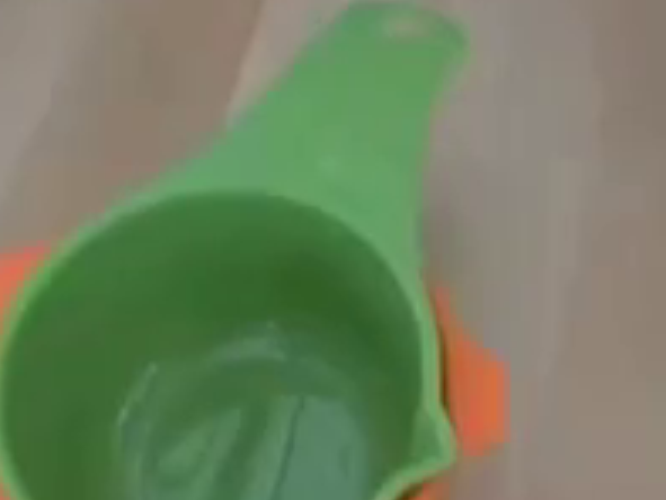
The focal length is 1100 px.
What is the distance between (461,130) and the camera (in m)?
0.286

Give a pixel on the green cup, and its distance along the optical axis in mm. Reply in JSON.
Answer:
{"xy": [221, 423], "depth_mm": 232}

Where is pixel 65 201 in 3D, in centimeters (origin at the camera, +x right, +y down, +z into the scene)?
(-6.8, -1.2, 28.3)

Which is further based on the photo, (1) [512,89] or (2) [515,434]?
(1) [512,89]

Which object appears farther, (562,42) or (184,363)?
(562,42)

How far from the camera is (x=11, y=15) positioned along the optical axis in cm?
31.7

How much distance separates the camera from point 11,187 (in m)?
0.286

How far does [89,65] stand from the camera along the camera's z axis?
0.306m

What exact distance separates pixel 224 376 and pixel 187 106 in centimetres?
8.9

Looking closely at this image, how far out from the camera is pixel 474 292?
10.26 inches

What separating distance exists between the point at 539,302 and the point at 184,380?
0.281 ft

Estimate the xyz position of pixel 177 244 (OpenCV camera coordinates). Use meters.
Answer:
(-0.031, 0.000, 0.218)

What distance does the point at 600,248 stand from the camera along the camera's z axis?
0.869 ft

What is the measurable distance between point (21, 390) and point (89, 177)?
99 mm

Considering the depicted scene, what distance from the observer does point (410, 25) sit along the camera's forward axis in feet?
0.794

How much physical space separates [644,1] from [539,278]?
91 millimetres

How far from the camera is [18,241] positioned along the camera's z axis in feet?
0.910

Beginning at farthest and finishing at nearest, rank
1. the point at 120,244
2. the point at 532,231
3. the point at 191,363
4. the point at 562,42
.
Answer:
1. the point at 562,42
2. the point at 532,231
3. the point at 191,363
4. the point at 120,244
